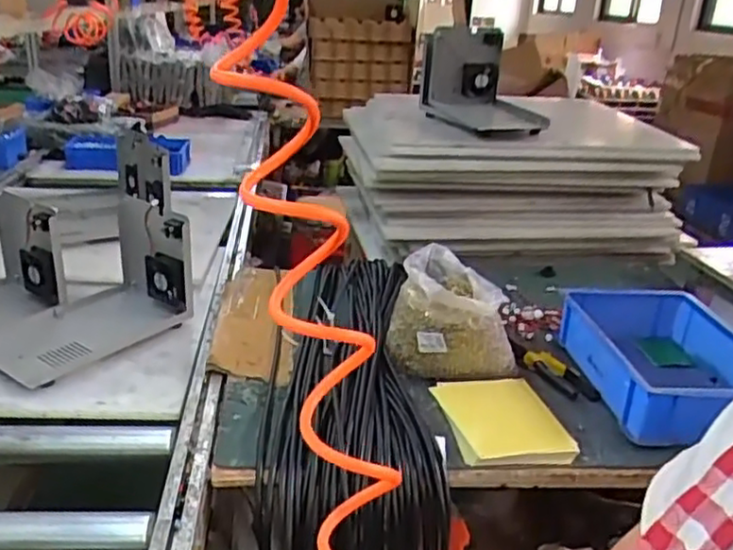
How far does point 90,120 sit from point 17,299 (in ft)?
4.039

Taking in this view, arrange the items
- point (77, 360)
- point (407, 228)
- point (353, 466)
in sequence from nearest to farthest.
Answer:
1. point (353, 466)
2. point (77, 360)
3. point (407, 228)

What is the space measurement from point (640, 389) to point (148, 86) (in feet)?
7.545

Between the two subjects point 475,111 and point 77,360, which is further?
point 475,111

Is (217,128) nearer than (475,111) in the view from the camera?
No

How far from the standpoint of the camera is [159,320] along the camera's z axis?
102.0 cm

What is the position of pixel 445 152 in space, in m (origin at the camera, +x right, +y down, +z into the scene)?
(0.152, -0.237, 1.330)

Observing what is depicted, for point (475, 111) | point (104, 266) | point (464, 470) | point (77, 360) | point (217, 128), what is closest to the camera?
point (464, 470)

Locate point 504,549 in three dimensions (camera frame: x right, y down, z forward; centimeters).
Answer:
(25.8, 51.5, 129.4)

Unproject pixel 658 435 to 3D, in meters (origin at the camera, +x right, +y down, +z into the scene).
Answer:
(0.352, 0.193, 0.845)

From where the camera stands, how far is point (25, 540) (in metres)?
0.664

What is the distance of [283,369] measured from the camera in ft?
3.139

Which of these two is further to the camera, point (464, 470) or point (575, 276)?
point (575, 276)

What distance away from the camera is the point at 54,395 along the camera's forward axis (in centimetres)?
84.7

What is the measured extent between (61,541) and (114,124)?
5.470ft

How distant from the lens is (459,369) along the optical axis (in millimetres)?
941

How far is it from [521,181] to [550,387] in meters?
0.534

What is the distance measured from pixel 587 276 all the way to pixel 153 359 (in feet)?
2.886

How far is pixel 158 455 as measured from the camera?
0.819 m

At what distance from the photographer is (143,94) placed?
2.658 metres

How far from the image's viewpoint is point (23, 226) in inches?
39.57

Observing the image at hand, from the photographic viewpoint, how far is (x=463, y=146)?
1348 millimetres

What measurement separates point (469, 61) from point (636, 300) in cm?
77.5
